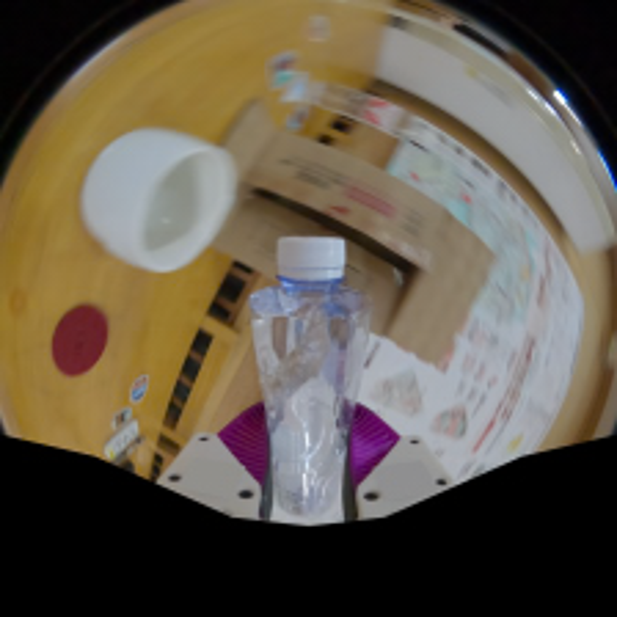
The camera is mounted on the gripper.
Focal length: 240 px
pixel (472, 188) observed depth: 50.8 cm.
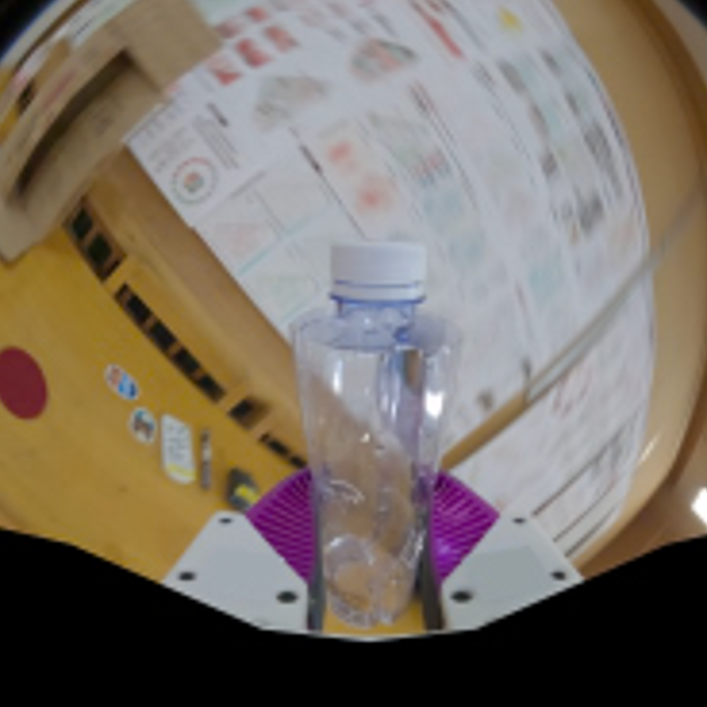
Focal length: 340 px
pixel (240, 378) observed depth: 64.6 cm.
